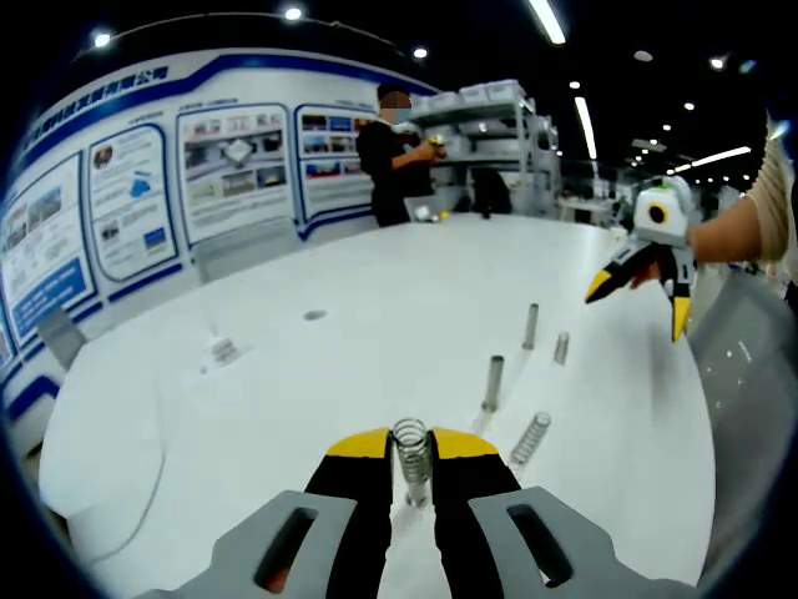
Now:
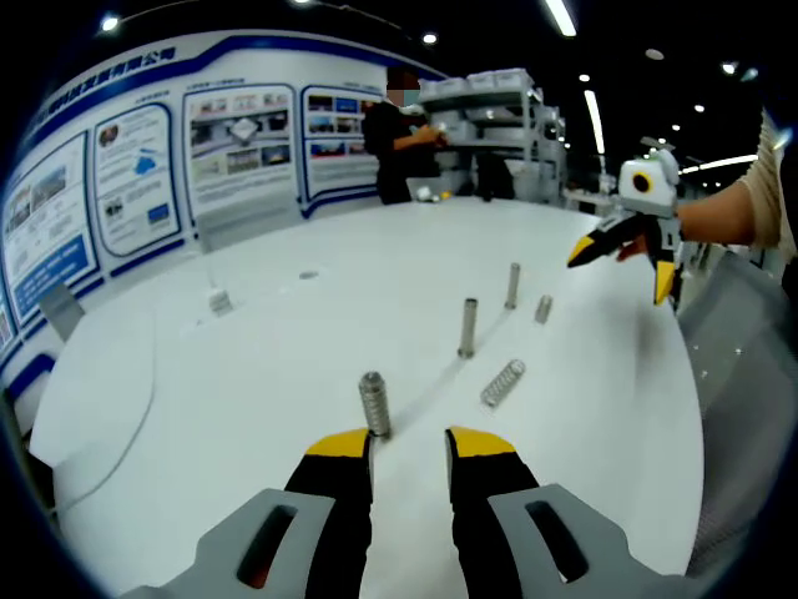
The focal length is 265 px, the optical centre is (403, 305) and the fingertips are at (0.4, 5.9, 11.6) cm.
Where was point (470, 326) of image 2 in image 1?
[496, 384]
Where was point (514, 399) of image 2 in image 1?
[541, 452]
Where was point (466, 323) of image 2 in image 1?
[492, 381]
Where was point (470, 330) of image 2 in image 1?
[496, 387]
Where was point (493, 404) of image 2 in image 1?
[523, 461]
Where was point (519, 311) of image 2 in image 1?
[537, 351]
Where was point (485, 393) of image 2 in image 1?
[515, 452]
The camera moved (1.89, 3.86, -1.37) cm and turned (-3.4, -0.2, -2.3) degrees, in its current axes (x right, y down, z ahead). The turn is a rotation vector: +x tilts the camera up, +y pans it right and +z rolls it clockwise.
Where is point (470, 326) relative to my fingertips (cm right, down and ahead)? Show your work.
Same point in image 1: (496, 384)
Lens distortion: too large to triangulate
Depth: about 22.6 cm
Right of the camera: about 5.9 cm
Down from the camera: about 1.8 cm
From the fingertips = (right, down, depth) - fingertips = (5.9, 1.8, 22.6) - (0.4, 5.9, 11.6) = (5.5, -4.1, 11.0) cm
Would closing now pinch that exact spot? no
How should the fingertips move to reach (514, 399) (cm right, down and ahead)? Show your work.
Same point in image 1: (541, 452)
Lens distortion: too large to triangulate
Depth: about 19.2 cm
Right of the camera: about 9.0 cm
Down from the camera: about 7.6 cm
From the fingertips = (right, down, depth) - fingertips = (9.0, 7.6, 19.2) - (0.4, 5.9, 11.6) = (8.6, 1.7, 7.6) cm
Would closing now pinch that exact spot? no
